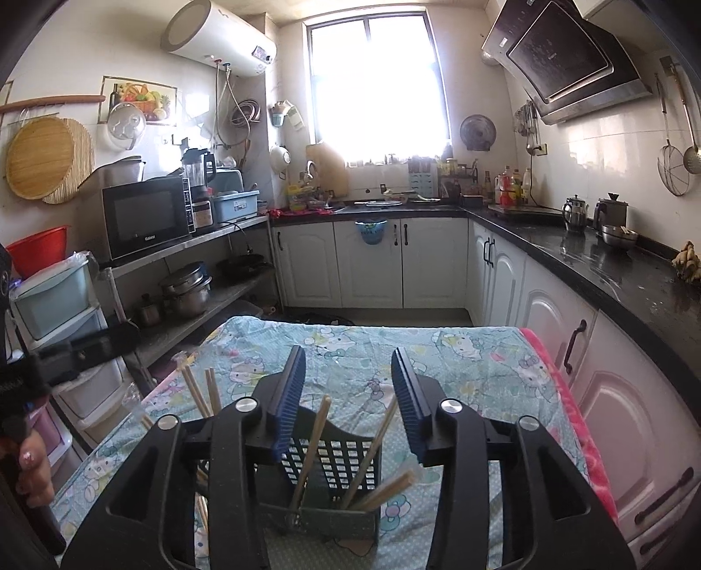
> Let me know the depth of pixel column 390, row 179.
1.95 m
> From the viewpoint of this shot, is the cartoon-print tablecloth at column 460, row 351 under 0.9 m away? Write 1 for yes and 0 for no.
1
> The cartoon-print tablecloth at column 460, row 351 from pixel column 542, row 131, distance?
1.63 m
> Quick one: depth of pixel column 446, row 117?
1.73 m
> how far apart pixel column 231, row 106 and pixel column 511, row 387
2.24 m
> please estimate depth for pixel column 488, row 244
1.09 m
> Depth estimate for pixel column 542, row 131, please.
1.14 m
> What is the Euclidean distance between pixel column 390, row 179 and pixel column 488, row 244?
1.12 m
